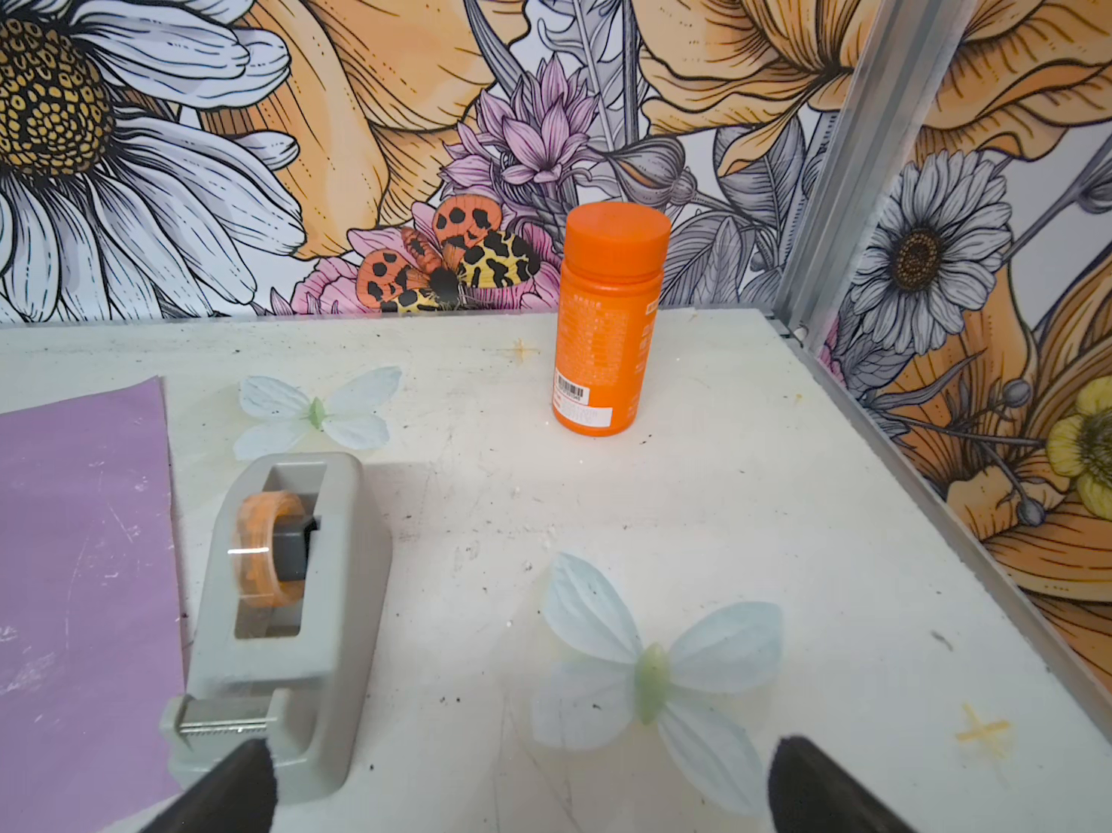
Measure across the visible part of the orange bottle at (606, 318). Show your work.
True size: about 5.1 cm
Edge pixels: (558, 311), (654, 326)
Size in pixels = sqrt((654 - 558)^2 + (326 - 311)^2) = 97 px
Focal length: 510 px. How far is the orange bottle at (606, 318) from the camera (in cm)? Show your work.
Depth = focal length * true size / size in pixels = 510 * 5.1 / 97 = 26.8 cm
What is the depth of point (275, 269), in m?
0.412
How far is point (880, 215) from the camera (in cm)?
38.2
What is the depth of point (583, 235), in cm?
24.1
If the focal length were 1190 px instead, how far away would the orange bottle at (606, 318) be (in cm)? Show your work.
Depth = focal length * true size / size in pixels = 1190 * 5.1 / 97 = 62.6 cm
